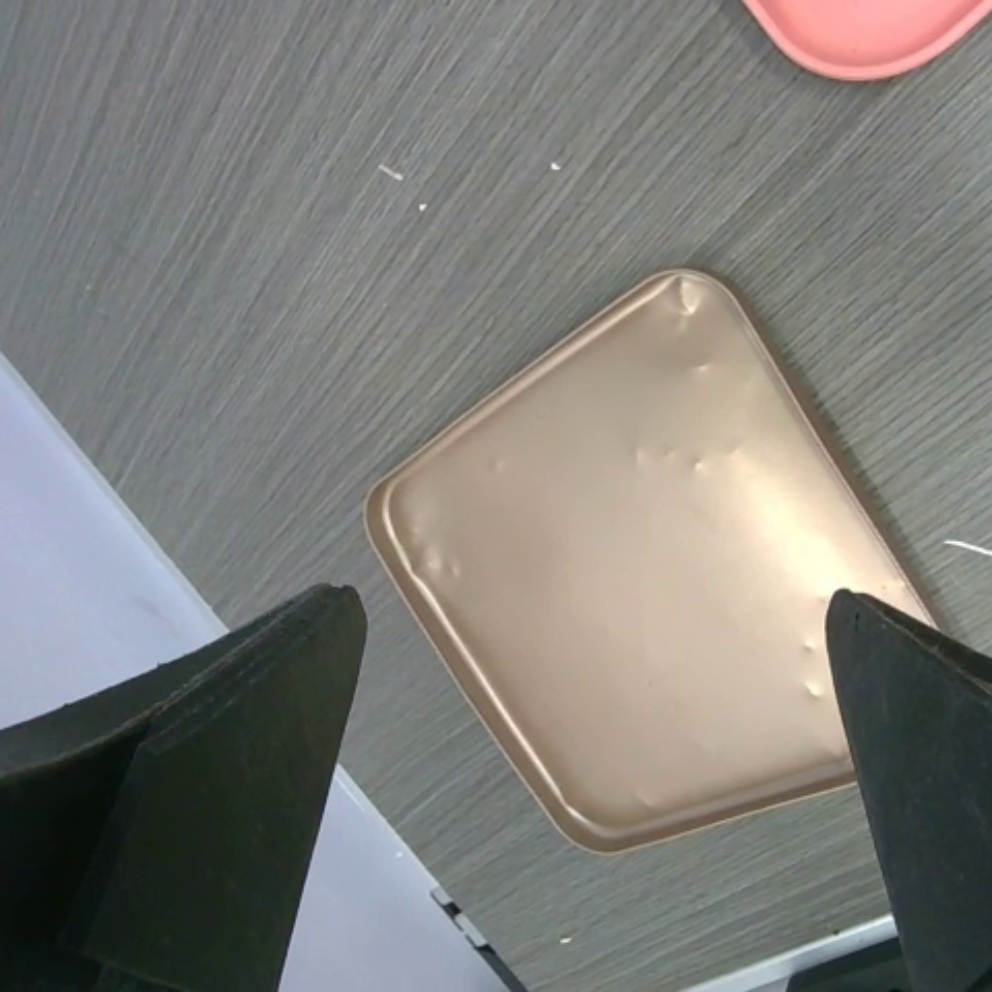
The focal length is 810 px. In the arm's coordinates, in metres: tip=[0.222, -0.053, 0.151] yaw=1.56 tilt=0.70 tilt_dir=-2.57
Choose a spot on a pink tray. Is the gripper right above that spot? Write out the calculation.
Pink tray: pixel (842, 40)
Going straight down, the gripper lands at: (769, 440)
Error right in the picture ≈ 0.015 m
Error up in the picture ≈ 0.116 m
Picture right, in the arm's axes = (cos(yaw), sin(yaw)) = (cos(1.56), sin(1.56)) = (0.011, 1.000)
Picture up, in the arm's axes = (-sin(yaw), cos(yaw)) = (-1.000, 0.011)
Move = error right × picture right + error up × picture up = 0.015 × (0.011, 1.000) + 0.116 × (-1.000, 0.011) = (-0.116, 0.016) m
New position = tip + move = (0.222, -0.053) + (-0.116, 0.016) = (0.106, -0.037) m
Length of the move = √((-0.116)² + 0.016²) = 0.117 m
Lined up (within 0.02 m)? 0.117 ≥ 0.02, so no
